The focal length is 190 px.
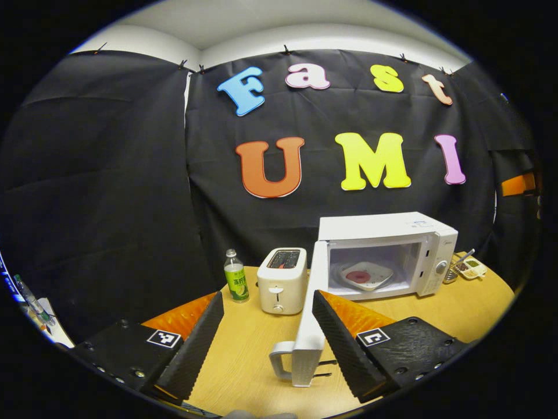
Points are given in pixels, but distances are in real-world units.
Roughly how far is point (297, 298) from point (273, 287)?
0.243 feet

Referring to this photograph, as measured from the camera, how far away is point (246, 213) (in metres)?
0.80

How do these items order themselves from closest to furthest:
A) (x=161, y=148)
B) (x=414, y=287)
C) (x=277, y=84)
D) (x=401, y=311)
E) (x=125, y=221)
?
(x=401, y=311), (x=414, y=287), (x=125, y=221), (x=161, y=148), (x=277, y=84)

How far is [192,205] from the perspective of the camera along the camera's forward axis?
0.78 m

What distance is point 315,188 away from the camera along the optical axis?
77.5cm

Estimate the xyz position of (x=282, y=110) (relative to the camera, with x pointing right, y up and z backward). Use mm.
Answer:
(21, 521, -754)

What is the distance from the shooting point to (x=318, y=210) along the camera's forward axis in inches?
30.74

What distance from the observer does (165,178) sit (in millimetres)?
671

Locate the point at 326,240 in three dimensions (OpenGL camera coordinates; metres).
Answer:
(0.112, -0.080, -0.416)

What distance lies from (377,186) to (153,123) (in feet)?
3.39

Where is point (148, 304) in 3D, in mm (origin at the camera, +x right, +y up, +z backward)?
(-558, -464, -551)

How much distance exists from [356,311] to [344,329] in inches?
1.05

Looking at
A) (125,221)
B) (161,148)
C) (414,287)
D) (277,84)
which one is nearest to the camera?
(414,287)

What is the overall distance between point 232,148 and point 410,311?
972mm

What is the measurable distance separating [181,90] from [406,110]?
115.3 centimetres

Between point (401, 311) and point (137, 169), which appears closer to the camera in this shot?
point (401, 311)

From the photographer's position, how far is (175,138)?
69.4 cm

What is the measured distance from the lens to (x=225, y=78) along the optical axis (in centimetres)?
74.4

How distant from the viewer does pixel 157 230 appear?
63.9cm

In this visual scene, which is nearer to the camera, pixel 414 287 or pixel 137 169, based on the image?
pixel 414 287

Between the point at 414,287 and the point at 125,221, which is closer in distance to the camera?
the point at 414,287

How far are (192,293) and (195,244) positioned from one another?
282mm

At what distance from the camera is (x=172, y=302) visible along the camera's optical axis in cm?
65.0
